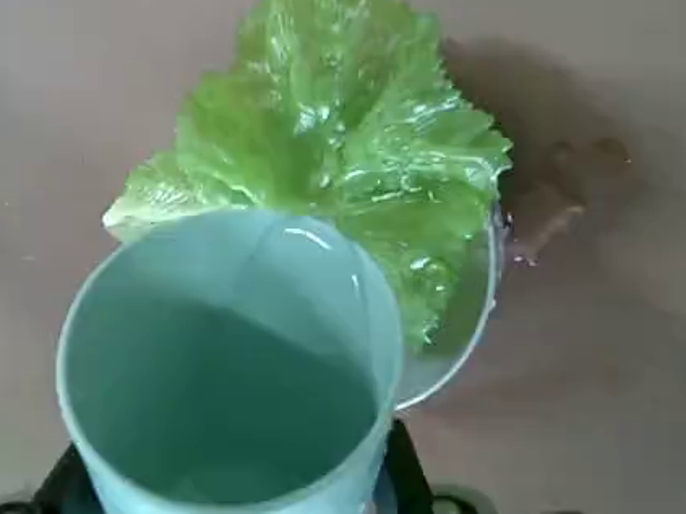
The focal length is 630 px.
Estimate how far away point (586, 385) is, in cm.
22.0
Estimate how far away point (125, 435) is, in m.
0.14
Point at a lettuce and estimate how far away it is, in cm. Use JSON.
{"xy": [336, 119], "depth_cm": 20.7}
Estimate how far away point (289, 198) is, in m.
0.22
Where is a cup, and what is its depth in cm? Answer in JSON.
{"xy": [232, 349], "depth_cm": 15.6}
